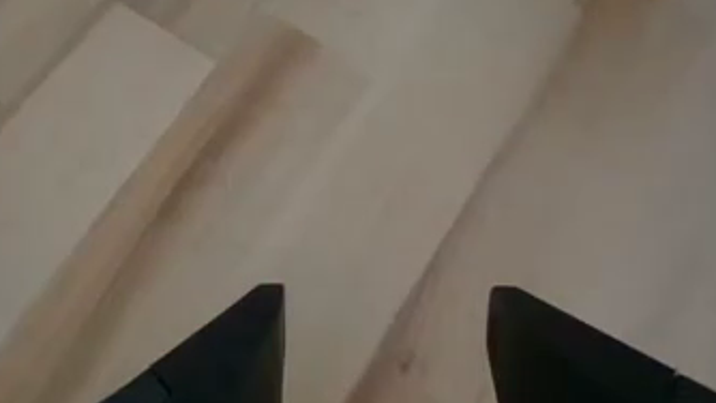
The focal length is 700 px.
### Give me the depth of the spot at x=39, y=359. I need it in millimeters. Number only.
194

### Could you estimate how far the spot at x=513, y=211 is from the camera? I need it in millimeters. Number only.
226

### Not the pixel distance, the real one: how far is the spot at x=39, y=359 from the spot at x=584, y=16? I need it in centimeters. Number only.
21.2

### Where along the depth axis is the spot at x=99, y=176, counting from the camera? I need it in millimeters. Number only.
211

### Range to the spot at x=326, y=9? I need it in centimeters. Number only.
23.7

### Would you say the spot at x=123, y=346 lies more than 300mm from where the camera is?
No

